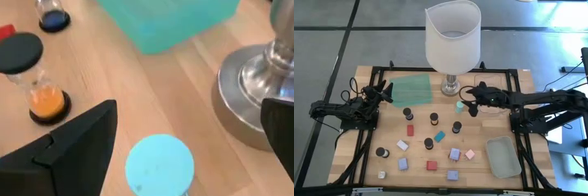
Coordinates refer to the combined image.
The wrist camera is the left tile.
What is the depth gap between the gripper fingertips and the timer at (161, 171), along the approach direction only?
3.6 centimeters.
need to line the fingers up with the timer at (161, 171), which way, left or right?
Should be left.
